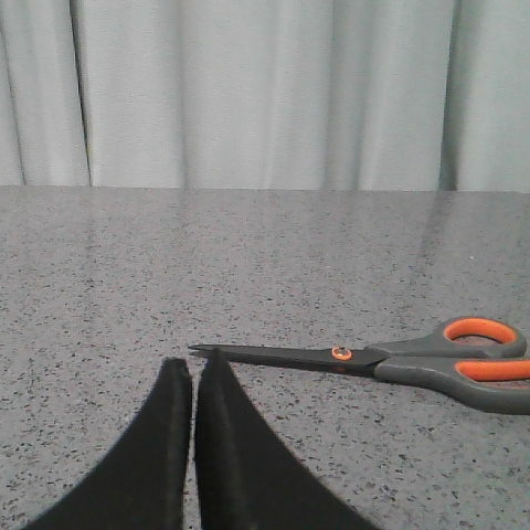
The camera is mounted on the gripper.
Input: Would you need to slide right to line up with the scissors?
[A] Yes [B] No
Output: [A] Yes
